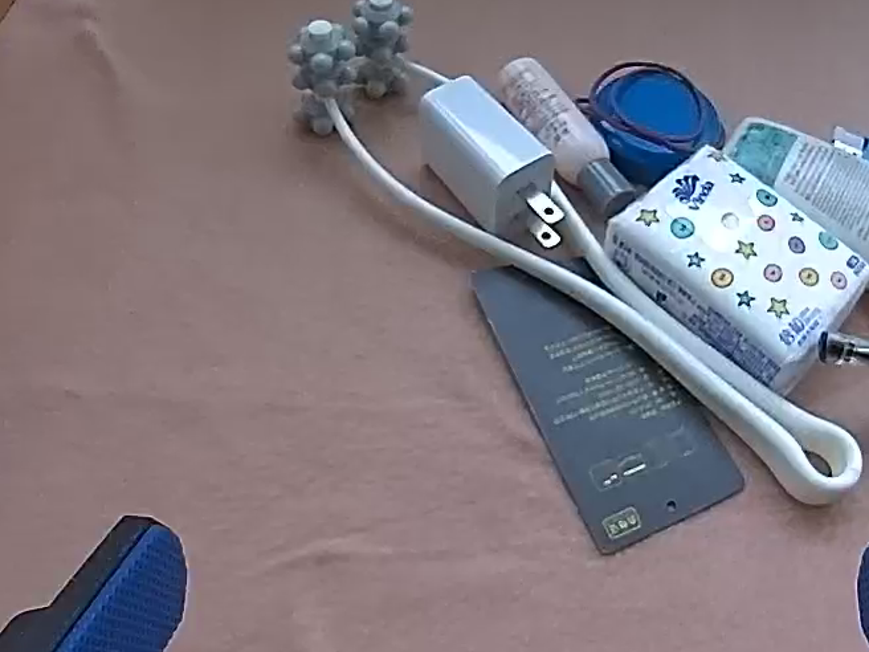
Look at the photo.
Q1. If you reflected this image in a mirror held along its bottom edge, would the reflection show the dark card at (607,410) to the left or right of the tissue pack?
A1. left

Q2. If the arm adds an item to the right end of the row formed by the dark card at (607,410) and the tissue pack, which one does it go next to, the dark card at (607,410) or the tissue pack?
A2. the tissue pack

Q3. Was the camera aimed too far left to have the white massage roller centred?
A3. yes

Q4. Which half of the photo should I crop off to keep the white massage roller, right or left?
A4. left

